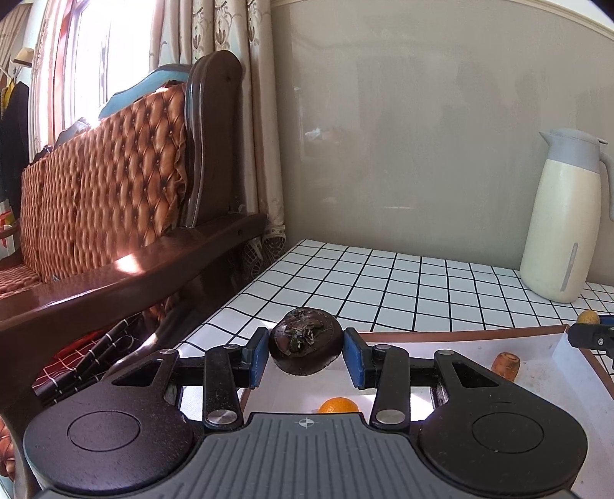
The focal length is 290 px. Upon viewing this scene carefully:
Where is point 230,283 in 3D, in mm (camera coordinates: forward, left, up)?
(512, 140, -34)

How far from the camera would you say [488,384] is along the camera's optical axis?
0.07 meters

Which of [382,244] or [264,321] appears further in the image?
[382,244]

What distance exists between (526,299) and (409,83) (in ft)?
1.35

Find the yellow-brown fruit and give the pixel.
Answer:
(588, 317)

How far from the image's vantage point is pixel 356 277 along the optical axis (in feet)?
1.41

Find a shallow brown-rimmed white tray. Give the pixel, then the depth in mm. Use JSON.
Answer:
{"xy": [460, 336], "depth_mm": 230}

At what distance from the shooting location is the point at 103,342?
1.301ft

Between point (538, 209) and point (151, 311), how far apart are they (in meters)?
0.70

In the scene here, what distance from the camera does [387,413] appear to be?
0.204 feet

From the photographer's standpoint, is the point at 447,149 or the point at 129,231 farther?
the point at 129,231

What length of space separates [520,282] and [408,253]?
22.8 cm

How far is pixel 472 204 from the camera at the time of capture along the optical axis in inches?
17.82

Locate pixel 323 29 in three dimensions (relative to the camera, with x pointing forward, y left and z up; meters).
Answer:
(0.422, -0.033, 0.463)

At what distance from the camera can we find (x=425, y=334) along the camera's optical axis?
0.23 metres

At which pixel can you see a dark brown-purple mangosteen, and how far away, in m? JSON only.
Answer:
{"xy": [306, 345], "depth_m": 0.132}

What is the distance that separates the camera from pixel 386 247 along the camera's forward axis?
554 mm

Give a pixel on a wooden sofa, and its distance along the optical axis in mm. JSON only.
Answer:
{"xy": [114, 191], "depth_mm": 507}

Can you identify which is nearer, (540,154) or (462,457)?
(462,457)

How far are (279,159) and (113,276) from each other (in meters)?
0.39

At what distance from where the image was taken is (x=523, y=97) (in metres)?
0.33
